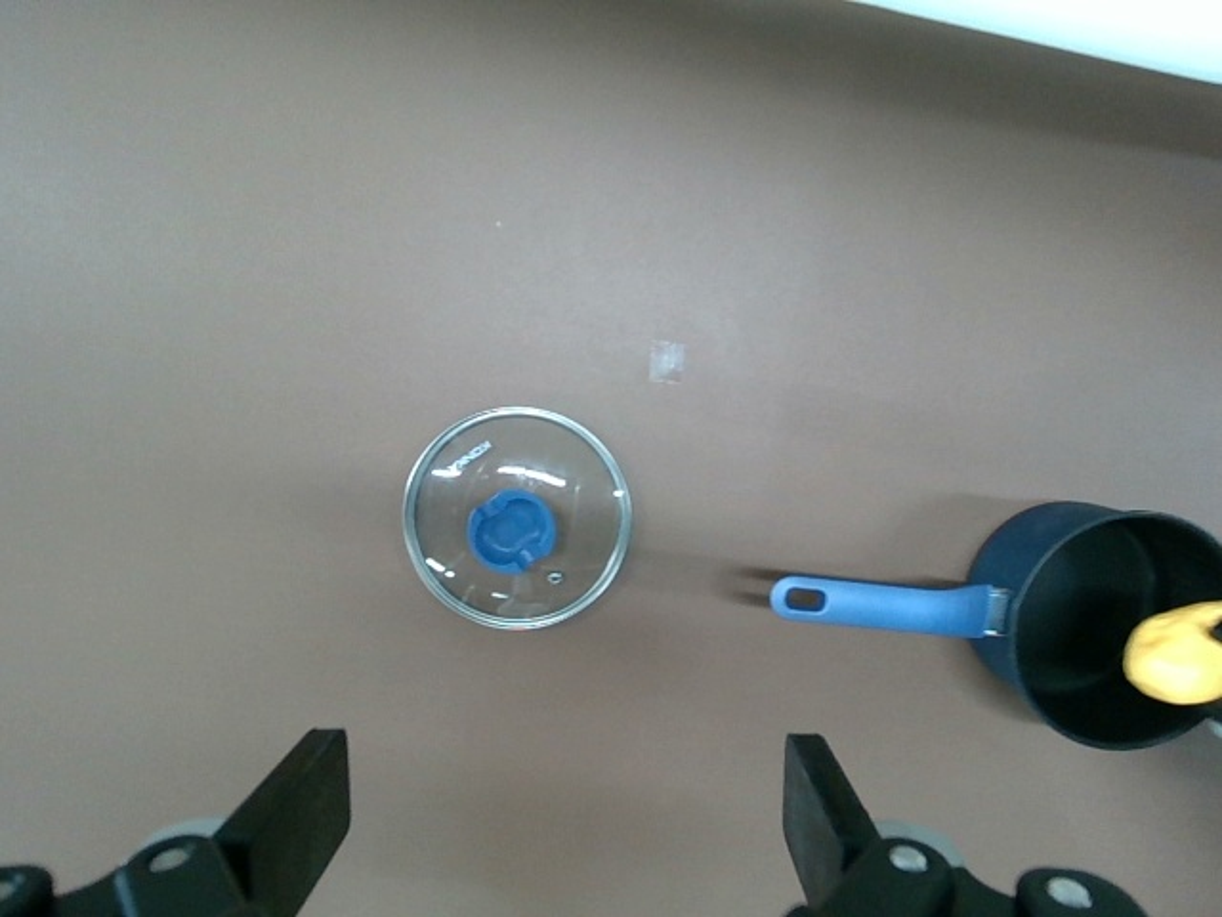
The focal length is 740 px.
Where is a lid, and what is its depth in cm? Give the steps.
Pixel: (518, 518)
Endpoints: (403, 518), (631, 518)
Apparent span = 631 - 403 = 228 px
Actual span ≈ 17.2 cm
Depth = focal length × actual span / apparent span = 740 × 17.2 / 228 = 55.8 cm
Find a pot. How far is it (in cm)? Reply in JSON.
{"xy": [1106, 619], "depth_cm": 57.9}
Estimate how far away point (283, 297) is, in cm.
54.4
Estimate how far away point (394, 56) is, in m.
0.528
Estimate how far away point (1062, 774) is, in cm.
59.8
